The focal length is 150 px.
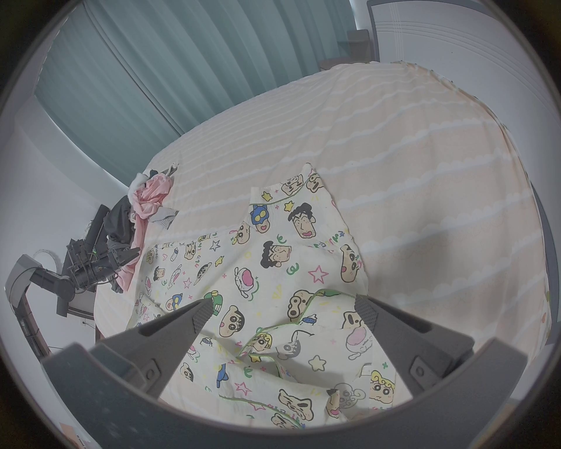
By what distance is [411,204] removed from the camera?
0.567 feet

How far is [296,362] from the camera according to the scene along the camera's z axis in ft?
0.532

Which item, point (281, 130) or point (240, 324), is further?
point (281, 130)

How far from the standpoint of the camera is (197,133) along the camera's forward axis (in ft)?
2.708

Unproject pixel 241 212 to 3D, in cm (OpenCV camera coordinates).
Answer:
(-8.3, -2.6, 32.0)

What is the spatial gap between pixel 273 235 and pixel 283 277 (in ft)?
0.251

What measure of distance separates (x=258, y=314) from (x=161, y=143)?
1918mm

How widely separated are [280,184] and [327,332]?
0.894 feet

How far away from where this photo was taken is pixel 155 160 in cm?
100.7

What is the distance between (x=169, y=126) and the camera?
1103 mm

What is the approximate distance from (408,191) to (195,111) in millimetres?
1604

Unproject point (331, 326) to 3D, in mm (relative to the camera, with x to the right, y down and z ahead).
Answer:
(66, 129, 165)

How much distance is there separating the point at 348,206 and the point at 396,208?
75 mm

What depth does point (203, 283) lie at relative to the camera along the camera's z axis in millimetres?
254

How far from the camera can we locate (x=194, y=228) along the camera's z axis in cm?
35.7

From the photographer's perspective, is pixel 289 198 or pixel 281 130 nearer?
pixel 289 198

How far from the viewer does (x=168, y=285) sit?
0.301 metres

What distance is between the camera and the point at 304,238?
0.228 metres

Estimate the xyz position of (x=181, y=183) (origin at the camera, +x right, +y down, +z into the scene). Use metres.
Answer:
(-0.392, -0.164, 0.525)

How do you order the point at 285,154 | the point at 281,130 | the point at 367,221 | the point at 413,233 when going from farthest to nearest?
the point at 281,130 > the point at 285,154 > the point at 367,221 > the point at 413,233

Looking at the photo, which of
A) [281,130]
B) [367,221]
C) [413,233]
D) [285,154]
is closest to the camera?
[413,233]

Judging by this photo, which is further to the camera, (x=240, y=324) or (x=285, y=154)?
(x=285, y=154)

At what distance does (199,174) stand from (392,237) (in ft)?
1.911
